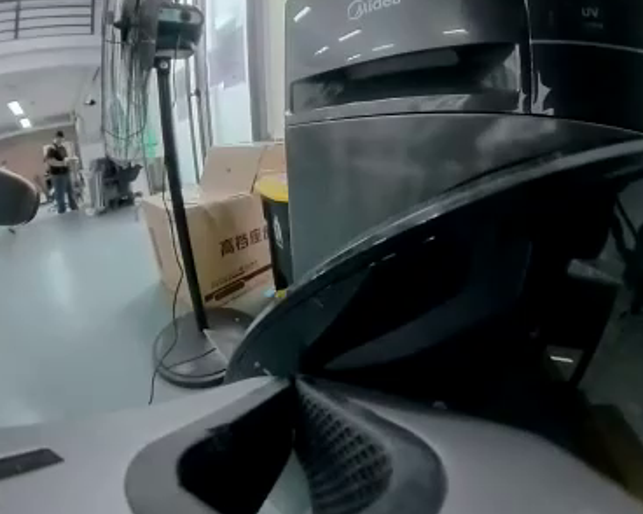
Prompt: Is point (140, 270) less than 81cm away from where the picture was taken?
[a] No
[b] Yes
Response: a

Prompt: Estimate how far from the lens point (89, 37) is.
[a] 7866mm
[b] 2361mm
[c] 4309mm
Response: b

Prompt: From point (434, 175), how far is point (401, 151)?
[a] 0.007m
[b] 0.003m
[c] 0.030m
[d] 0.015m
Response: c

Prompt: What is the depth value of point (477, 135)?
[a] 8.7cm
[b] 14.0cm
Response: b

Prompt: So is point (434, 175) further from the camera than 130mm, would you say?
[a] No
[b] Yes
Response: b

